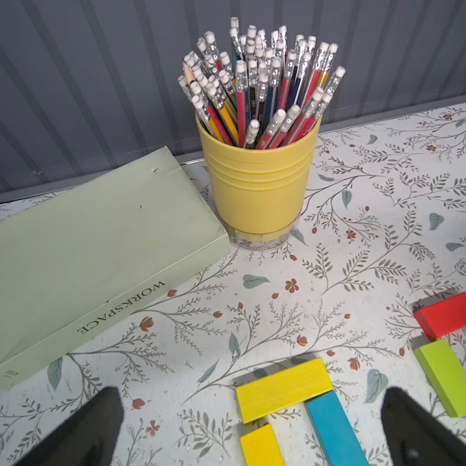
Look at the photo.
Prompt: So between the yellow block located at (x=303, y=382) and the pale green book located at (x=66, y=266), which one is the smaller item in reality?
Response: The yellow block.

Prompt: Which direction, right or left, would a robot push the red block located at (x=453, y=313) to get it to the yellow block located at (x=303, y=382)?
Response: Left.

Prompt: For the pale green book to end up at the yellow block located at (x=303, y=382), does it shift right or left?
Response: Right.

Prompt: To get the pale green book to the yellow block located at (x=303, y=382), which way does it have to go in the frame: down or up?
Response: Down.

